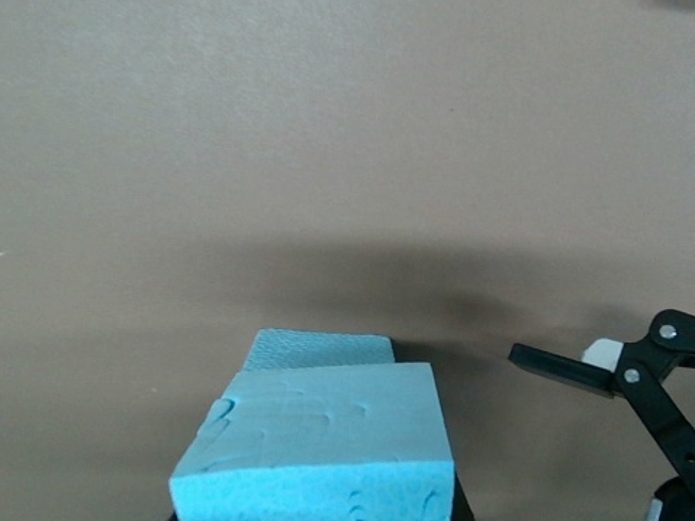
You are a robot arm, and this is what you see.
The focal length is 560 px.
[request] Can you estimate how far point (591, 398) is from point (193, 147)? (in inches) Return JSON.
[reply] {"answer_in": 8.6}
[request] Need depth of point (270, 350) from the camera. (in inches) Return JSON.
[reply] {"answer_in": 9.2}
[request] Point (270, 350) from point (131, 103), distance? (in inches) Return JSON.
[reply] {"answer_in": 4.6}
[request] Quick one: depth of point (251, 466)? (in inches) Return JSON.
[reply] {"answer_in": 4.6}
